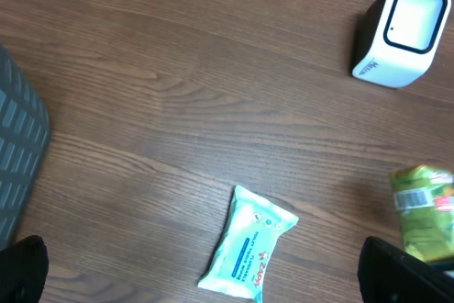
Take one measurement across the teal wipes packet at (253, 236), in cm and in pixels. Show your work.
Physical size ≈ 12.3 cm
Endpoints: (231, 294), (267, 200)
Size in pixels = √((267 - 231)² + (294 - 200)²) = 101 px
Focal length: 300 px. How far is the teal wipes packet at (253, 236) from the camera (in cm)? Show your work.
Distance = focal length · physical size / size in pixels = 300 · 12.3 / 101 = 36.5 cm
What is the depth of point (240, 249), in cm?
36.6
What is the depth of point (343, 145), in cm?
43.3
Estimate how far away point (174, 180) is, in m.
0.400
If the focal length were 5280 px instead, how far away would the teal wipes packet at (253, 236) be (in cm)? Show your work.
Distance = focal length · physical size / size in pixels = 5280 · 12.3 / 101 = 643.0 cm
